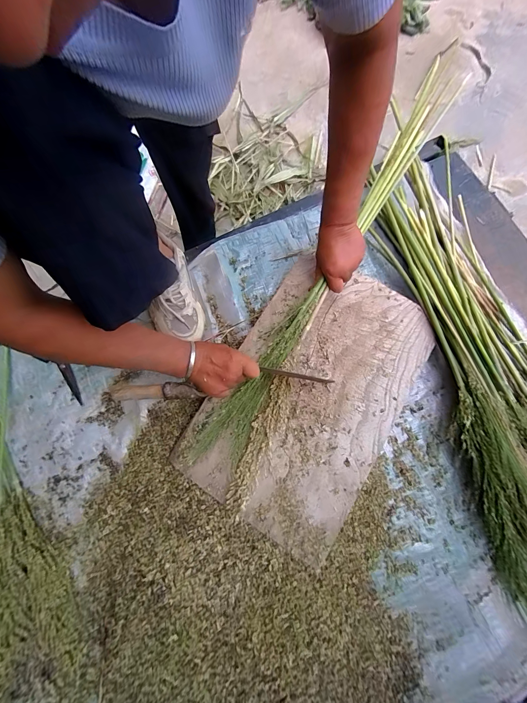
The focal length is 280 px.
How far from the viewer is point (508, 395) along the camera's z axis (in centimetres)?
48.6

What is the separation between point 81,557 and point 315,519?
0.419 meters

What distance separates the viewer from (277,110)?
1319 mm

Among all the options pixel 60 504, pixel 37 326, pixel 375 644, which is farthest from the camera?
pixel 60 504

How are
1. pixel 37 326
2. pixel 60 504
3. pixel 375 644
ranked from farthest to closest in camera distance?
1. pixel 60 504
2. pixel 375 644
3. pixel 37 326

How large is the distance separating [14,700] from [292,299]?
2.596 ft

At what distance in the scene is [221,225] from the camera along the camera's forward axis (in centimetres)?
119.0

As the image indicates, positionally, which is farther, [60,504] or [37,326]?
[60,504]

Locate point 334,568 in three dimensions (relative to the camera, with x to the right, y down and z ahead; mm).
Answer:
(121, 369, 481)

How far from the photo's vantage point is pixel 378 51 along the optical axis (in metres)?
0.296

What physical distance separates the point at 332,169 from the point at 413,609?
71.7 cm

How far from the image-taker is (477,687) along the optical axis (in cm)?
45.3

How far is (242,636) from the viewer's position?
45.4 centimetres

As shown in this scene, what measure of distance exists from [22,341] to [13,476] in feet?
1.295

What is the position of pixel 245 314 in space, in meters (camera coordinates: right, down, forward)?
(-0.037, -0.075, 0.576)

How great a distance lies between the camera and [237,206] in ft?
3.848

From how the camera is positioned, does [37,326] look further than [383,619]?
No

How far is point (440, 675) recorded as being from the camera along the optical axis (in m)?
0.453

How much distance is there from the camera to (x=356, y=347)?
0.522 metres

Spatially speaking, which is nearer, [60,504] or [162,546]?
[162,546]

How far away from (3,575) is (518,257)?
1114mm

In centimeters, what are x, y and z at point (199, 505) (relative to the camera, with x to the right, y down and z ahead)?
(-10.8, 26.2, 48.0)

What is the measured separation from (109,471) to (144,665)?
303 millimetres
